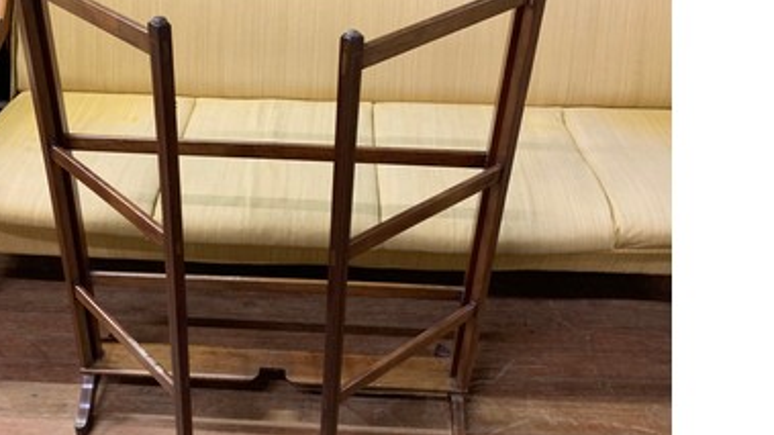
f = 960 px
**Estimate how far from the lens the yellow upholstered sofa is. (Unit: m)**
around 2.41 meters

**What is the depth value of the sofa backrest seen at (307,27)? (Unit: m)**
around 2.33 meters

